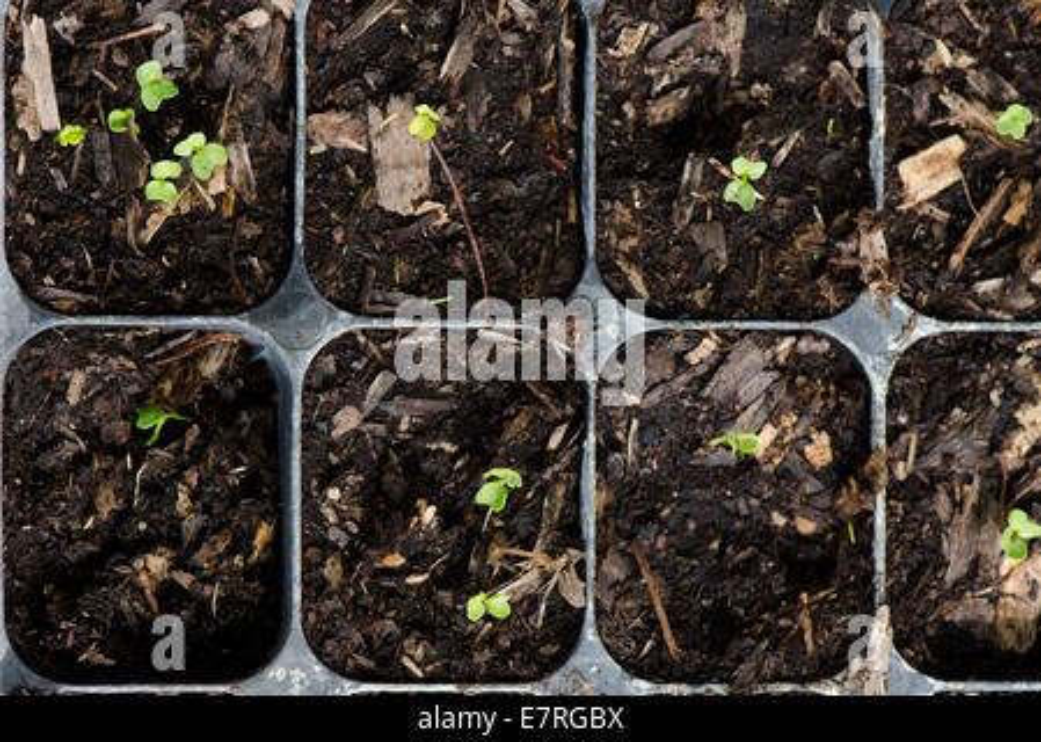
Tell me the actual length of the kale seedling at pixel 427,133. (Unit: centimeters) Number only. 3.2
will need to grip the bark piece at pixel 399,158, how wide is it
(Unit: centimeters) Number only. 0.9
Find the depth of the kale seedling at pixel 427,133. (Unit: centimeters) Number only. 28.8
The bark piece at pixel 399,158, length end to end, in centimeters? Number only. 1.9
